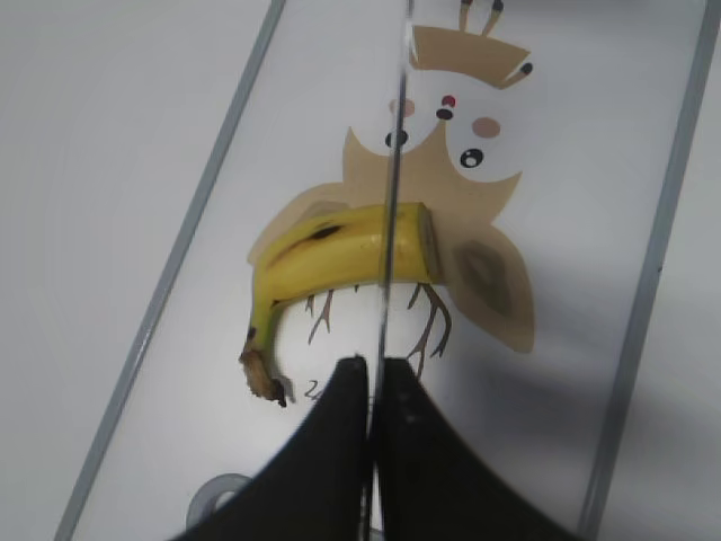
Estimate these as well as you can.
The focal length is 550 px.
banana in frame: true
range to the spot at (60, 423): 0.276 meters
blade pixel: (392, 204)
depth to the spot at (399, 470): 0.078 meters
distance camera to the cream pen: cream pen not found
